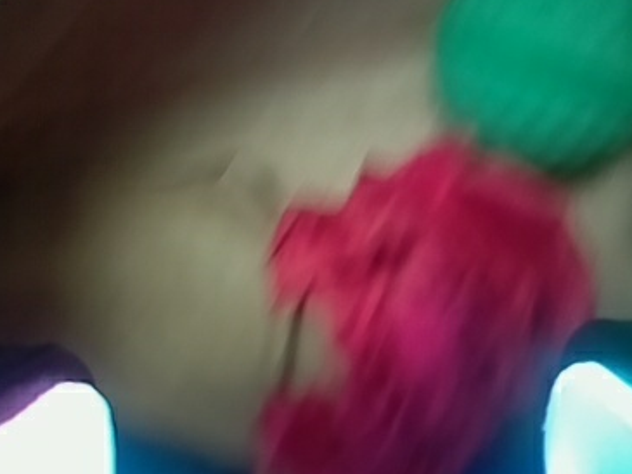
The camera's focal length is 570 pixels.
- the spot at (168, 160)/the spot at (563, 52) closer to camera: the spot at (563, 52)
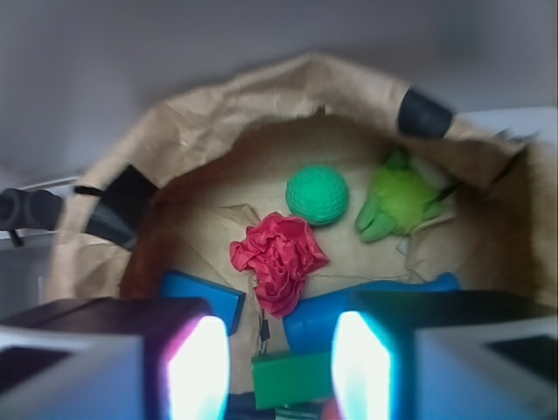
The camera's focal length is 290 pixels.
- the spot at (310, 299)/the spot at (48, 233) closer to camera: the spot at (310, 299)
